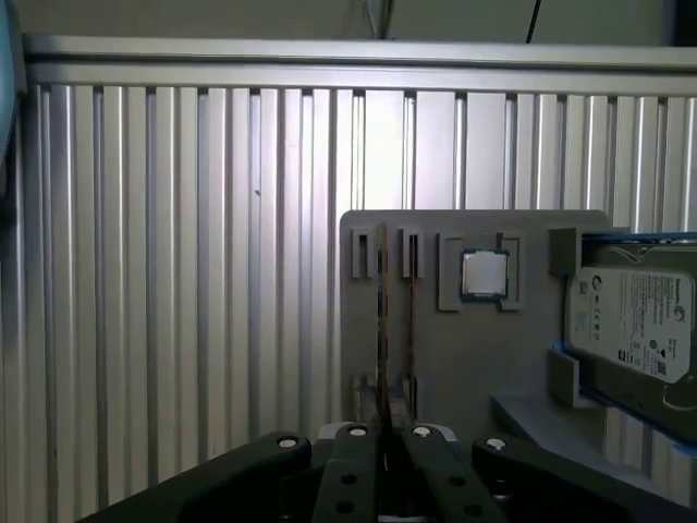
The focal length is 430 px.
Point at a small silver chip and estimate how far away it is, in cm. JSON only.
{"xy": [481, 275], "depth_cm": 31.2}
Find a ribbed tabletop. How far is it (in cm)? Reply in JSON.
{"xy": [164, 272], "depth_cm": 33.1}
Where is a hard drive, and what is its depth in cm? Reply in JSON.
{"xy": [638, 320], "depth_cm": 24.2}
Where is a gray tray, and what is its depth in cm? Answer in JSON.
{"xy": [479, 372], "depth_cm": 32.7}
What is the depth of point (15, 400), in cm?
33.5
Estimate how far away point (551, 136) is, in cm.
32.8
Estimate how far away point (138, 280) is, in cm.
33.2
